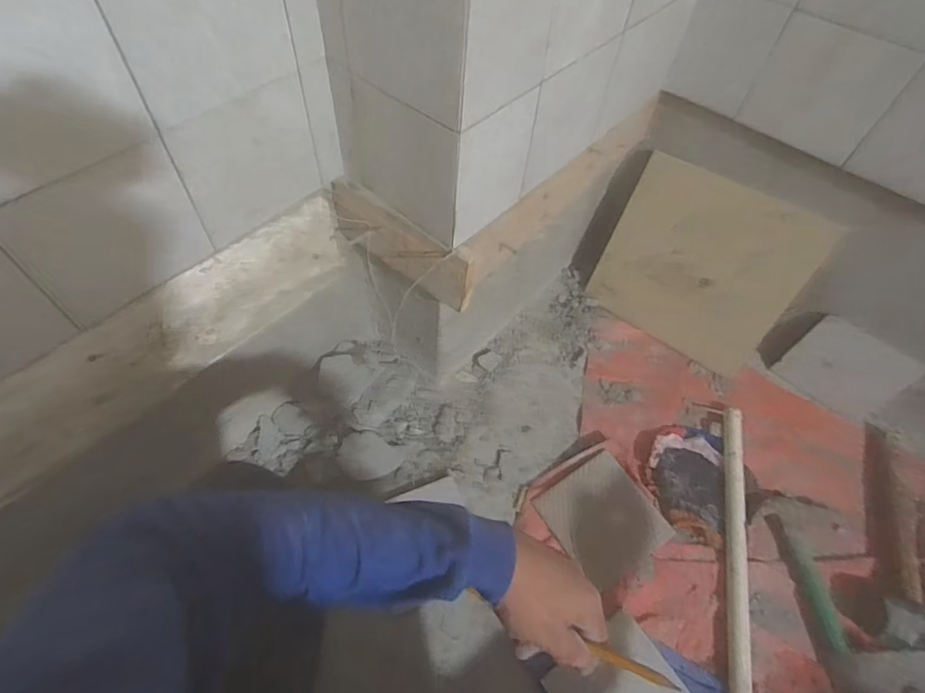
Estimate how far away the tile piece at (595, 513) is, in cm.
74.5
